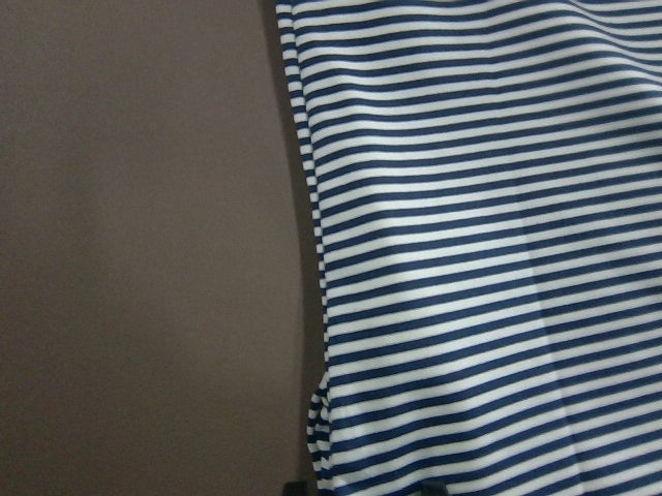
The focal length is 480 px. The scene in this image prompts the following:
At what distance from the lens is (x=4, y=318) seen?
0.561 feet

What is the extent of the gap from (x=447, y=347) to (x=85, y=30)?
0.606 feet

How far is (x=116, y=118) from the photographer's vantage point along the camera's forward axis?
0.18 m

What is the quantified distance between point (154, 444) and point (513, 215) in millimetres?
156

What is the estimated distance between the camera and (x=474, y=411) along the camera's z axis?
6.40 inches

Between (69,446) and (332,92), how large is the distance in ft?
0.52

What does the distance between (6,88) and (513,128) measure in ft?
0.65

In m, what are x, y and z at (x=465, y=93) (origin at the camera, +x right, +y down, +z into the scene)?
(0.055, -0.064, 0.196)

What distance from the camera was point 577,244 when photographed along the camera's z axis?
187 millimetres

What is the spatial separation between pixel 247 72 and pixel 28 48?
0.09 m

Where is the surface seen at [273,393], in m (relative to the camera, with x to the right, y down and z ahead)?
(-0.021, 0.051, 0.172)

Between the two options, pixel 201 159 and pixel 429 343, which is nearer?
pixel 429 343

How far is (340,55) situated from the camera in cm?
19.2

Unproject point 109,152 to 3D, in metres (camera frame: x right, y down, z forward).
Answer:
(-0.085, -0.038, 0.183)

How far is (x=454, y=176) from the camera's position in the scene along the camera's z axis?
0.19m

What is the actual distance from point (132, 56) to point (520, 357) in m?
0.19

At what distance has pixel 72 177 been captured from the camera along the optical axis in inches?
7.11

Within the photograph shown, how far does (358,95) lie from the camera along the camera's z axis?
18.7 cm

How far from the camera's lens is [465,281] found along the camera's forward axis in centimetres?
17.5
